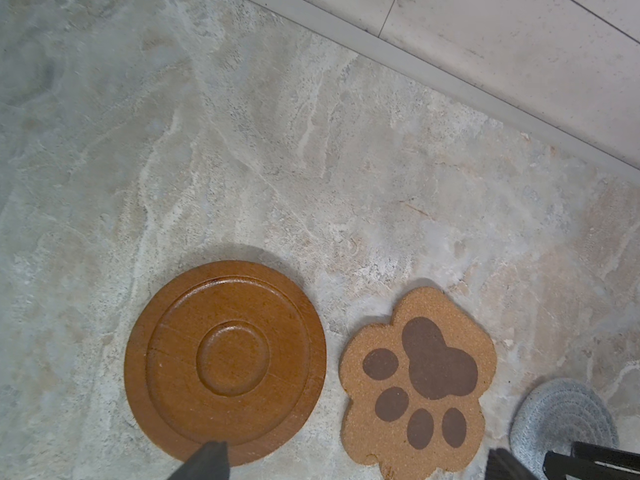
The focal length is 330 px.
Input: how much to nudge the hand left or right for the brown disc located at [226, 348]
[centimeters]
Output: 7.9 cm to the left
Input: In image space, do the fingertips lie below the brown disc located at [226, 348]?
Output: yes
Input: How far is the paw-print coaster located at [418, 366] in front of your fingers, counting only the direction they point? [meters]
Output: 0.114 m
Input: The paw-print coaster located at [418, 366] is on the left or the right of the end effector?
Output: right
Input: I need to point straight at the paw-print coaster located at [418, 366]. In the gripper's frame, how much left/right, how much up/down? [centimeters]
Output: 4.0 cm to the right, 7.8 cm down
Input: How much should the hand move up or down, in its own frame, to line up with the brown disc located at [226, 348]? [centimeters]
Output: 4.3 cm down
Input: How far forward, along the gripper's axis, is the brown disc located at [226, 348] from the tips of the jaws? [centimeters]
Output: 9.1 cm
